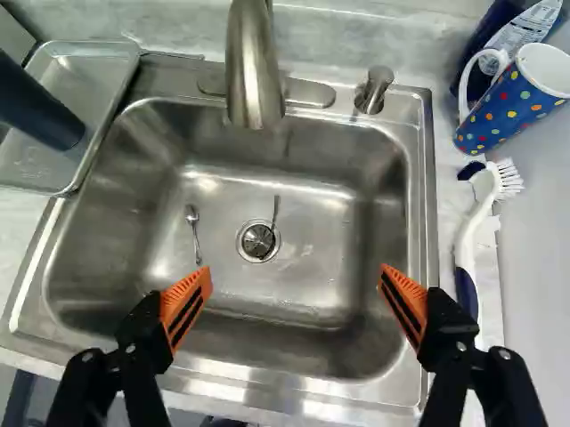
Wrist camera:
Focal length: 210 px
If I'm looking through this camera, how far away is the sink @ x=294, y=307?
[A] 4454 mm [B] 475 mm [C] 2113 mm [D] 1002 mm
B
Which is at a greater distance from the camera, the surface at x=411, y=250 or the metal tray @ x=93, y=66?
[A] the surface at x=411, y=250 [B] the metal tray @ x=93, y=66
B
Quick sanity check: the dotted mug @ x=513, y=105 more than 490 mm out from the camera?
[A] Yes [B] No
B
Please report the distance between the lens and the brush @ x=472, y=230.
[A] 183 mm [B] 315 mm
B
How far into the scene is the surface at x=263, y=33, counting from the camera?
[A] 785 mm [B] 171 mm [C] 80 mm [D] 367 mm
B
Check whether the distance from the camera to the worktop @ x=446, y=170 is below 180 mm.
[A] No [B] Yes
A
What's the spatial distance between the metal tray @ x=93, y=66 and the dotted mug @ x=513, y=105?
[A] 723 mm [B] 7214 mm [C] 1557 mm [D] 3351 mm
A
